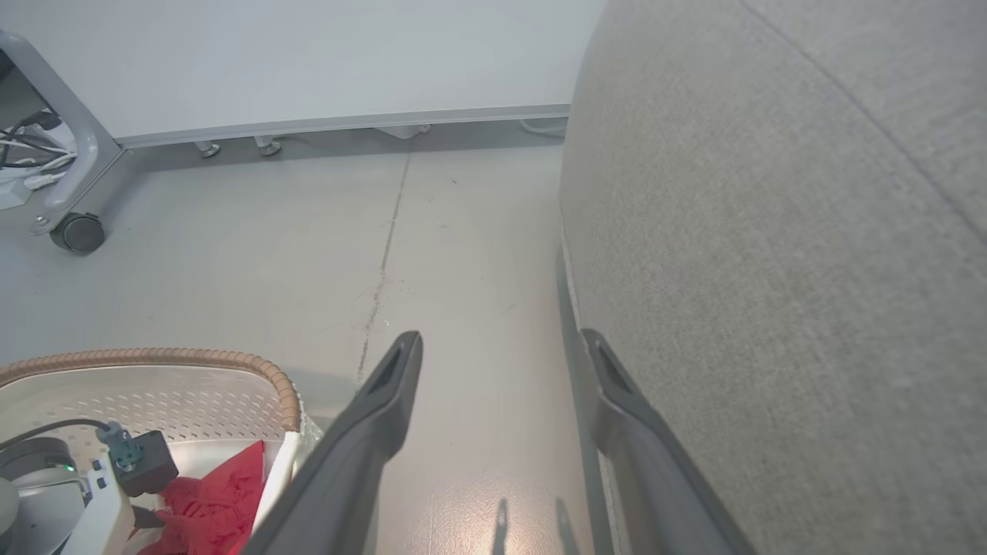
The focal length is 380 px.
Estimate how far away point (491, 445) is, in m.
0.353
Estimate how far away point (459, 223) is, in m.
0.525
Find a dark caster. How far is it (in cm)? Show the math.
Pixel: (78, 233)
Opposite edges: (65, 248), (97, 217)
Apparent size = √((97 - 65)² + (248 - 217)²) = 45 px
Real size ≈ 5.7 cm
Depth = focal length · real size / apparent size = 380 · 5.7 / 45 = 48.1 cm
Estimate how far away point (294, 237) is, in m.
0.524
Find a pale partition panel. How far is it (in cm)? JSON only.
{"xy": [308, 62], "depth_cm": 49.5}
